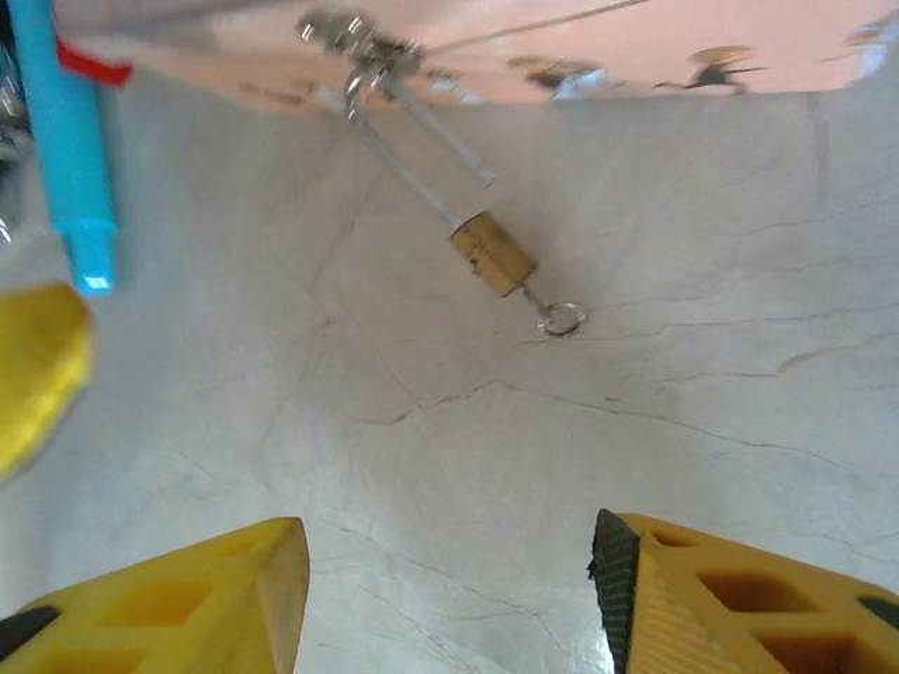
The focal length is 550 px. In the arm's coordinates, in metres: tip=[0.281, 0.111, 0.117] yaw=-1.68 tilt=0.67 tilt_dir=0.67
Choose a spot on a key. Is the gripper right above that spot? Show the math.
Key: pixel (542, 308)
Where the gripper would land: (605, 442)
Offset right in the picture ≈ -0.021 m
Offset up in the picture ≈ 0.045 m
Picture right, in the arm's axes = (cos(yaw), sin(yaw)) = (cos(-1.68), sin(-1.68)) = (-0.109, -0.994)
Picture up, in the arm's axes = (-sin(yaw), cos(yaw)) = (0.994, -0.109)
Move = offset right · picture right + offset up · picture up = -0.021 · (-0.109, -0.994) + 0.045 · (0.994, -0.109) = (0.047, 0.016) m
New position = tip + move = (0.281, 0.111) + (0.047, 0.016) = (0.328, 0.127) m
Length of the move = √(0.047² + 0.016²) = 0.050 m
Lined up (within 0.02 m)? 0.050 ≥ 0.02, so no
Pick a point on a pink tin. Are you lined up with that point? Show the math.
Pink tin: pixel (674, 35)
Where the gripper would land: (605, 442)
Offset right in the picture ≈ 0.030 m
Offset up in the picture ≈ 0.104 m
Picture right, in the arm's axes = (cos(yaw), sin(yaw)) = (cos(-1.68), sin(-1.68)) = (-0.109, -0.994)
Picture up, in the arm's axes = (-sin(yaw), cos(yaw)) = (0.994, -0.109)
Move = offset right · picture right + offset up · picture up = 0.030 · (-0.109, -0.994) + 0.104 · (0.994, -0.109) = (0.100, -0.041) m
New position = tip + move = (0.281, 0.111) + (0.100, -0.041) = (0.381, 0.070) m
Length of the move = √(0.100² + (-0.041)²) = 0.108 m
Lined up (within 0.02 m)? 0.108 ≥ 0.02, so no
